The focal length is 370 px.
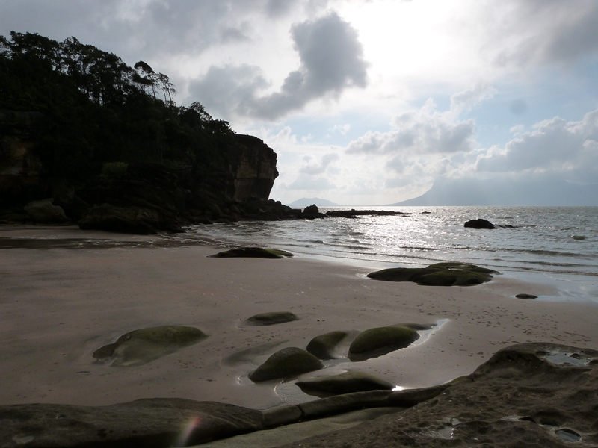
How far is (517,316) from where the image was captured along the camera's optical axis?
5.29 metres

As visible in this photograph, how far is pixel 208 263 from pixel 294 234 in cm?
1716

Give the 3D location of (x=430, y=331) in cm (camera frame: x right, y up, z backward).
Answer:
(159, -131, -452)

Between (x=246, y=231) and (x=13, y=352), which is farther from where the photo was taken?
(x=246, y=231)

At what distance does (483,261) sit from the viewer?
13.1m

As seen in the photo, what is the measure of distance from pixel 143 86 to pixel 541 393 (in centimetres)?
5724

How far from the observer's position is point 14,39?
40469 millimetres

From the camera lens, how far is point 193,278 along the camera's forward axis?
7746mm

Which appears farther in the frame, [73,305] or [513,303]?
[513,303]

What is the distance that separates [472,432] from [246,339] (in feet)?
8.71

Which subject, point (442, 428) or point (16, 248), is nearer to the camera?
point (442, 428)

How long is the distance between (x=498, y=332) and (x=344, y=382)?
262 centimetres

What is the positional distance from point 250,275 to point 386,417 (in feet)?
20.7

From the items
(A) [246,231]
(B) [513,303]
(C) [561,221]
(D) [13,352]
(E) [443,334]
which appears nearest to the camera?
(D) [13,352]

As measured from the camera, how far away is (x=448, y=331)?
453cm

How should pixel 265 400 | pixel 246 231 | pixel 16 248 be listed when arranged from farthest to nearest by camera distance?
pixel 246 231 → pixel 16 248 → pixel 265 400

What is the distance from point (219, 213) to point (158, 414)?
137 ft

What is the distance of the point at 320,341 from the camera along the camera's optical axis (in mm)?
3928

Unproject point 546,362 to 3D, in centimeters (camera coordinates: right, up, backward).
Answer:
(174, -97, -262)

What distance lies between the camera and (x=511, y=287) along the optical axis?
7801 millimetres

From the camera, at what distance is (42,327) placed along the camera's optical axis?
4316 millimetres

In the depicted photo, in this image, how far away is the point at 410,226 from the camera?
40781 mm

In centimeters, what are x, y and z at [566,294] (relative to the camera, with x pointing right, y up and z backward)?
(521, -137, -727)
